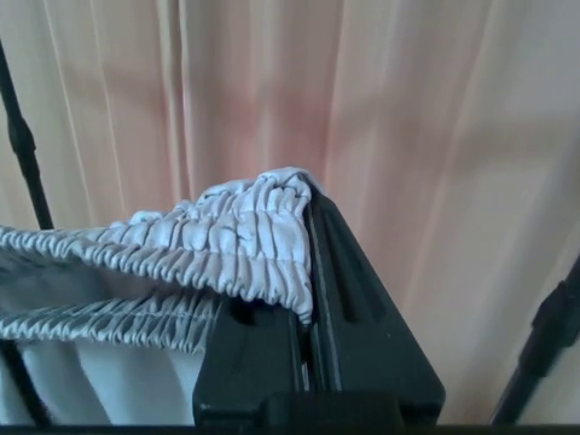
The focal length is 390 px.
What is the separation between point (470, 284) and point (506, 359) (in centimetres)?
18.5

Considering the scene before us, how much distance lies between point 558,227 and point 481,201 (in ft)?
0.346

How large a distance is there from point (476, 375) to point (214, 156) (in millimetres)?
641

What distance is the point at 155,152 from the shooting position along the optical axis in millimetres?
759

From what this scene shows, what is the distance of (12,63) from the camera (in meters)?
0.829

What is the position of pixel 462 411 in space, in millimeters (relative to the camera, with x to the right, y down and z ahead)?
(342, 386, 792)

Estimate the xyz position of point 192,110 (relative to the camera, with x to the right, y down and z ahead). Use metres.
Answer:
(-0.179, -0.198, 0.713)

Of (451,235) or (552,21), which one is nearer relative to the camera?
(552,21)

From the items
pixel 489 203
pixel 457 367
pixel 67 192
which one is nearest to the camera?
pixel 489 203

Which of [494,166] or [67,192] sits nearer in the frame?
[494,166]

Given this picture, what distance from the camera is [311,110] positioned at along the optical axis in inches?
25.40

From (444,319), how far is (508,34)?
1.487 feet

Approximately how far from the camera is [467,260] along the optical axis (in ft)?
2.063

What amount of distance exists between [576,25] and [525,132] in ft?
0.404

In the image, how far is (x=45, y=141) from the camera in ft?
3.006

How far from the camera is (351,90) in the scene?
56.8cm

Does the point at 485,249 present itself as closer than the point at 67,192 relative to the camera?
Yes

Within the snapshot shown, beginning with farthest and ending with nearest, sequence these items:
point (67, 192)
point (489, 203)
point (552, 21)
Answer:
point (67, 192) > point (489, 203) > point (552, 21)

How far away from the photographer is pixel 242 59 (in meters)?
0.613

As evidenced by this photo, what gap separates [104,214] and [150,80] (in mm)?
409

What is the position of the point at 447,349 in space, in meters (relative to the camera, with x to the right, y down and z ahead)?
(0.283, 0.238, 0.718)

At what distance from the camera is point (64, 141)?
2.947 feet

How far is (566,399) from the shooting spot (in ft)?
2.246
